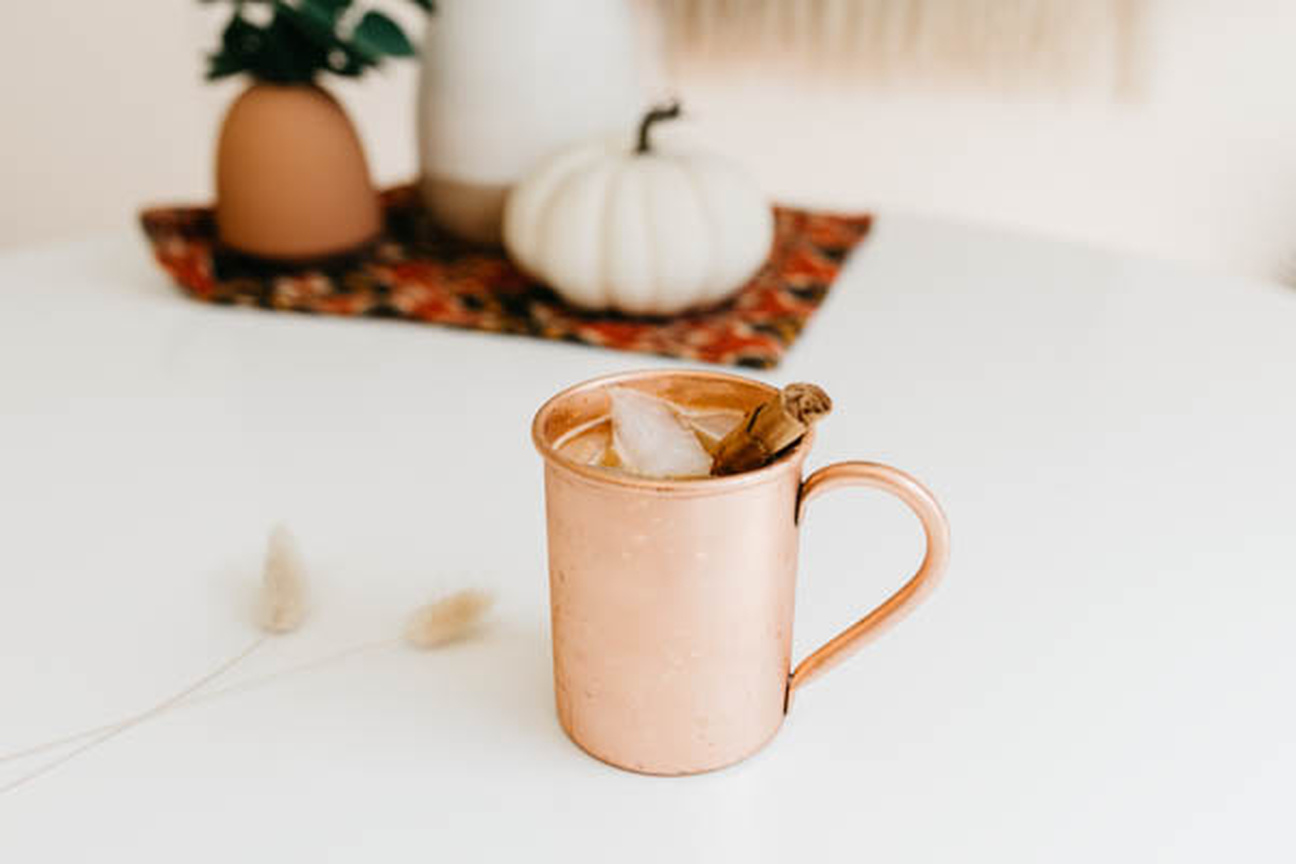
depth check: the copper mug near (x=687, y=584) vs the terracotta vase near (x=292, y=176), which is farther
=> terracotta vase
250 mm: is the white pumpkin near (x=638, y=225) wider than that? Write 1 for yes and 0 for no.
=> 0
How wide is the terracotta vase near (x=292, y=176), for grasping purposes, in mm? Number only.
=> 80
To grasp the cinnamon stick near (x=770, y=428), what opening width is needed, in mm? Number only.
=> 14
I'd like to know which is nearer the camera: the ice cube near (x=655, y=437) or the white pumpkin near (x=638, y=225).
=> ice cube
